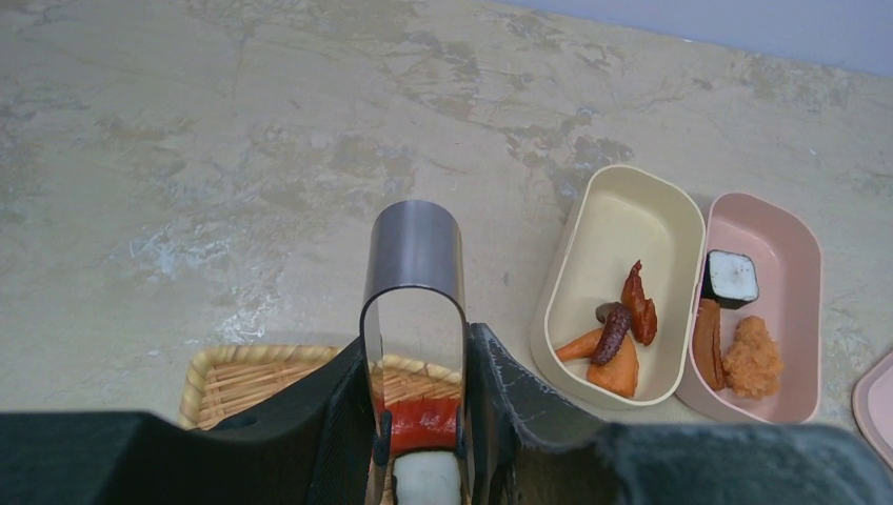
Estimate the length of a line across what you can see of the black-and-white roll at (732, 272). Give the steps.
True span: about 4.8 cm
Edges: (727, 308), (735, 252)
Span in pixels = sqrt((735 - 727)^2 + (308 - 252)^2) = 57 px
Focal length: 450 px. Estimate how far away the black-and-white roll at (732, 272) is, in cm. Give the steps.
Distance from the camera = focal length * true span / span in pixels = 450 * 4.8 / 57 = 37.9 cm
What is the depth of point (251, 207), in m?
0.349
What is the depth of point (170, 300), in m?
0.311
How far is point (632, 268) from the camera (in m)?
0.359
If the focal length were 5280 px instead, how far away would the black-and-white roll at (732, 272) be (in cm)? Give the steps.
Distance from the camera = focal length * true span / span in pixels = 5280 * 4.8 / 57 = 444.6 cm
